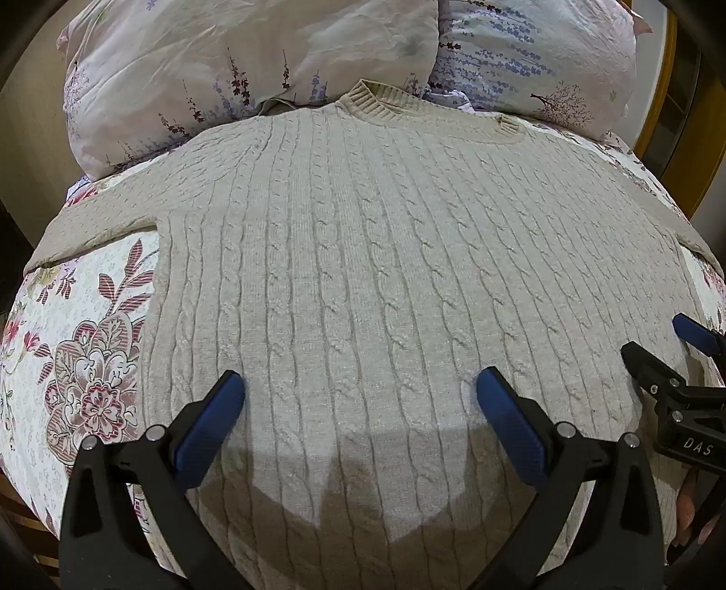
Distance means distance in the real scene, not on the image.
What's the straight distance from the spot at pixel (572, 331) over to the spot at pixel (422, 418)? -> 9.6 centimeters
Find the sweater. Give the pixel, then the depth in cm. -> (363, 272), 13.6 centimeters
